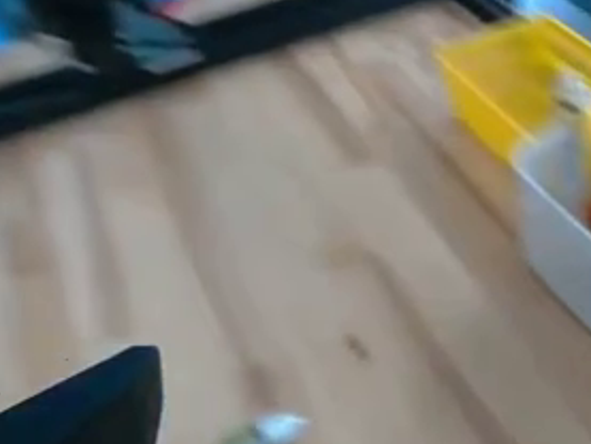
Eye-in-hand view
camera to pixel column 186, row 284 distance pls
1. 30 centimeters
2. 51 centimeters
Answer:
2
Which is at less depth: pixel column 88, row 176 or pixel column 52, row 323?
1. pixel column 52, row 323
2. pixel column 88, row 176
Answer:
1
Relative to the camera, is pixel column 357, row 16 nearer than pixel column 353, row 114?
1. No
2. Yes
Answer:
1
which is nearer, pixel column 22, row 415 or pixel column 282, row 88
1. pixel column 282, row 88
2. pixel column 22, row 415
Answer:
2
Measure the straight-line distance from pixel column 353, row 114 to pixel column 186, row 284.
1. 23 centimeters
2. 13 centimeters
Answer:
1
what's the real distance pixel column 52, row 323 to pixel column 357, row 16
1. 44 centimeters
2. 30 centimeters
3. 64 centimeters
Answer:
1
